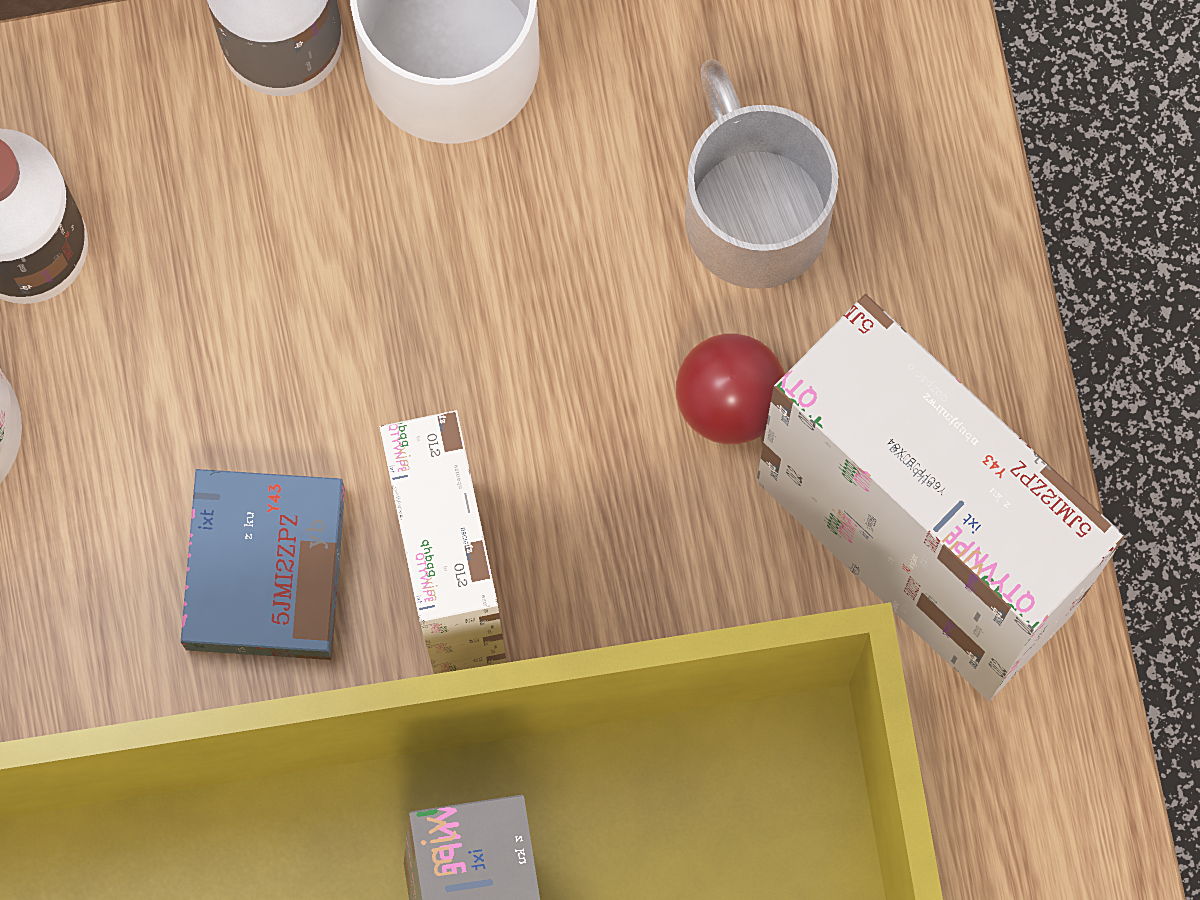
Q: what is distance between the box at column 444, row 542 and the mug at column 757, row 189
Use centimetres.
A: Roughly 31 cm
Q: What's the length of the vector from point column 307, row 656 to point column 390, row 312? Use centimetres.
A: Roughly 18 cm
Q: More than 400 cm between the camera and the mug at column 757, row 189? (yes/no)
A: No
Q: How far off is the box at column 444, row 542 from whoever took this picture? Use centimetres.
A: Roughly 196 cm
